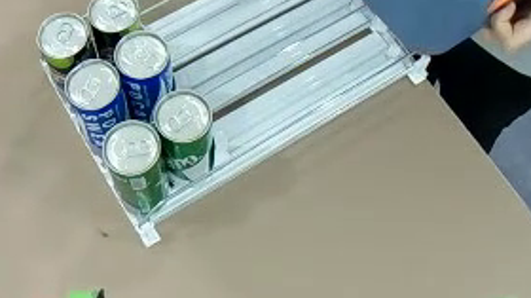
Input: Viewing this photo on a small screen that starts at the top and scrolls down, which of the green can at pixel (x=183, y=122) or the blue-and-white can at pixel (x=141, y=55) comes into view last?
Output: The green can
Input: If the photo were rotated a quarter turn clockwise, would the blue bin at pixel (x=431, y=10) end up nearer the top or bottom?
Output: Bottom
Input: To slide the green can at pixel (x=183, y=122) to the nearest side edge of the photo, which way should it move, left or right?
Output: Left
